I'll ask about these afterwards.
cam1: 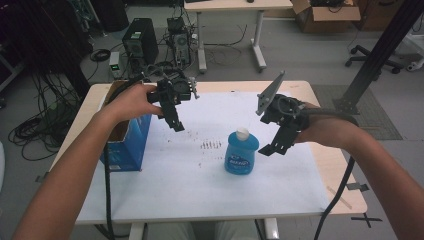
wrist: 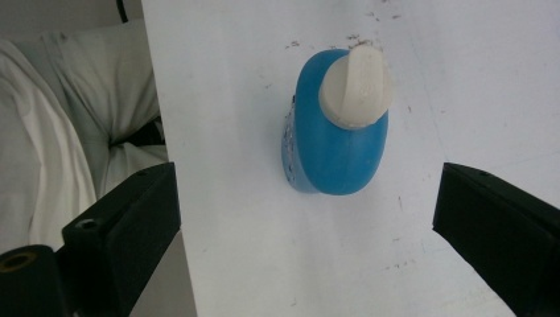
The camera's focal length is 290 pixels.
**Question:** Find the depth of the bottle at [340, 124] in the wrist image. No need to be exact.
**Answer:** about 14 cm

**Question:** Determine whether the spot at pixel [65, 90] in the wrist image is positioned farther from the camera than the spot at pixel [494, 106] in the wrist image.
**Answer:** yes

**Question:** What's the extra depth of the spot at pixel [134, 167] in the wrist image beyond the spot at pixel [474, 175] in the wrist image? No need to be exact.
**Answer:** about 35 cm

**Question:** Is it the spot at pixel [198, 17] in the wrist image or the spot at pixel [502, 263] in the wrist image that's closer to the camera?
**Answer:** the spot at pixel [502, 263] in the wrist image

